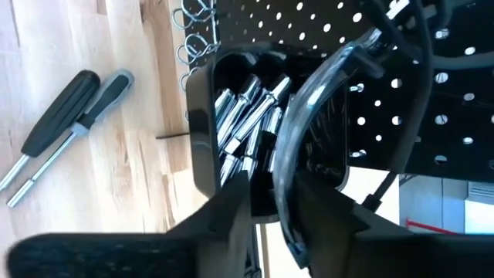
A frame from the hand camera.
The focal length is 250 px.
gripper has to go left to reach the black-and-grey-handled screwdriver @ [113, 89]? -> yes
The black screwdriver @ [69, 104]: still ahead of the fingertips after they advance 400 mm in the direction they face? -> no
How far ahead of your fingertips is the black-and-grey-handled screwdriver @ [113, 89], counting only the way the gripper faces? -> approx. 223 mm
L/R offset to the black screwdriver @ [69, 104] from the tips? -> left by 223 mm
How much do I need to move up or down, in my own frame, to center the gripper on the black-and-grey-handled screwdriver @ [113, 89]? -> up by 5 mm
